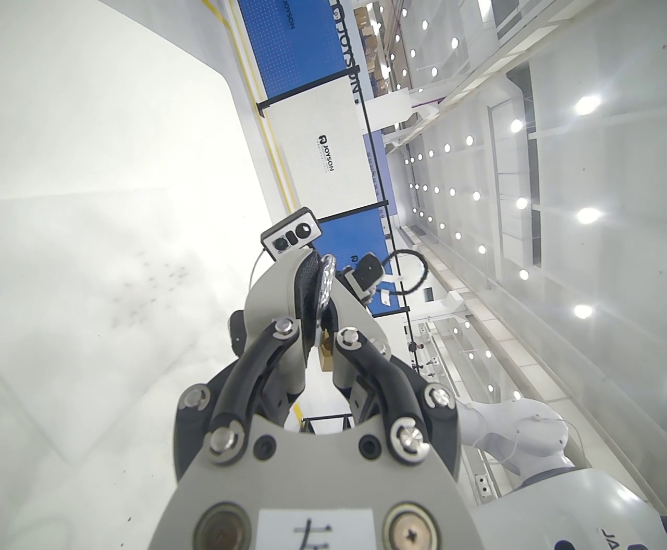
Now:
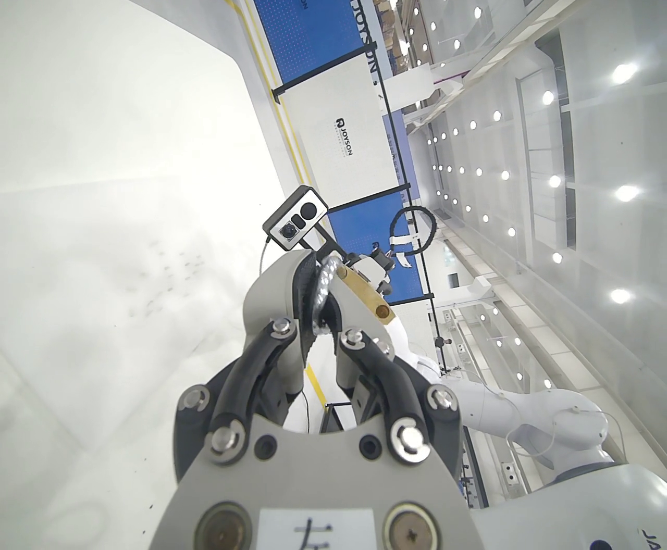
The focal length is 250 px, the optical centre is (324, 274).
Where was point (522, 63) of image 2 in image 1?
[493, 93]
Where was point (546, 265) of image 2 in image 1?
[514, 281]
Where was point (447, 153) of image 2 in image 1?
[423, 173]
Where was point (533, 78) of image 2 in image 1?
[503, 107]
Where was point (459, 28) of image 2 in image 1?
[437, 57]
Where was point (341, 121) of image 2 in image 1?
[323, 137]
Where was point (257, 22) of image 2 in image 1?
[244, 37]
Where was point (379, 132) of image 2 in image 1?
[359, 150]
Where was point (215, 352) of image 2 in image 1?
[195, 364]
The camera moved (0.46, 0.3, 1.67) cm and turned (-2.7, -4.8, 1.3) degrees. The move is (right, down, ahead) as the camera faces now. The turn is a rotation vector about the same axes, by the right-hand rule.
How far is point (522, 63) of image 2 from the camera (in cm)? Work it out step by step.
Same point in image 1: (493, 93)
Lens distortion: too large to triangulate
Depth ≈ 662.8 cm
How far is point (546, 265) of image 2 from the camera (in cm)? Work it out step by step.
Same point in image 1: (514, 281)
Lens distortion: too large to triangulate
Depth ≈ 745.7 cm
